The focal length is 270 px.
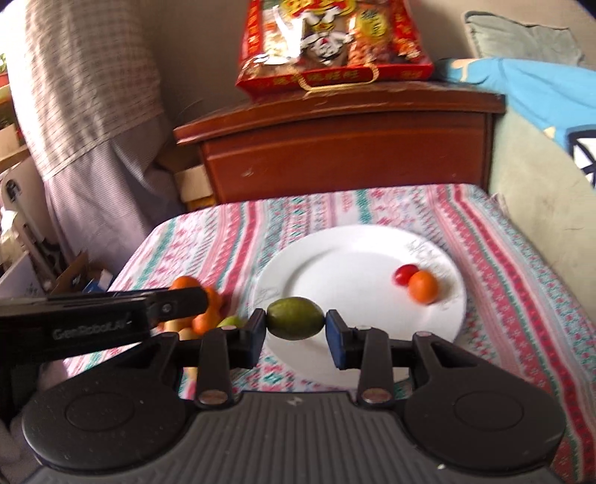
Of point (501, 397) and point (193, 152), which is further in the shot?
point (193, 152)

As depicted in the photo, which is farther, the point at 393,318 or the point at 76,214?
the point at 76,214

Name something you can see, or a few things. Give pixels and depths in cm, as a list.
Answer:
- green fruit (295, 318): 14.0 cm
- small orange (423, 287): 22.2 cm
- tomato (404, 274): 24.8 cm
- plate (335, 261): 30.6 cm

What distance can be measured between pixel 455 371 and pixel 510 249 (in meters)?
0.287

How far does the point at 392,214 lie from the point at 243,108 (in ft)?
0.853

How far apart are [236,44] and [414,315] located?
2.592 feet

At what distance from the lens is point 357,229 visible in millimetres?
330

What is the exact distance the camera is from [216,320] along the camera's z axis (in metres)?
0.247

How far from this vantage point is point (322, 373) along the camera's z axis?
0.636 feet

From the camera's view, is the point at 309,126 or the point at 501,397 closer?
the point at 501,397

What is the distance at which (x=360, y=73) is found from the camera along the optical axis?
455 millimetres

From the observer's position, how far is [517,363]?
158 mm

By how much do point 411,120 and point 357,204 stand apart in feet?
0.479

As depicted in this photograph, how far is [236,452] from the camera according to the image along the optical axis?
1.59 inches

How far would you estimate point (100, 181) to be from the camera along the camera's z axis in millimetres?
478

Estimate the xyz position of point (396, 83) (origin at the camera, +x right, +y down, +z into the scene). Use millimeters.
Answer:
(177, -289, 394)

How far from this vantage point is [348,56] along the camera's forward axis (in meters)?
0.437

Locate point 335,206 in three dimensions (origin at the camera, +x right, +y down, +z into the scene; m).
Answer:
(0.060, -0.065, 0.395)
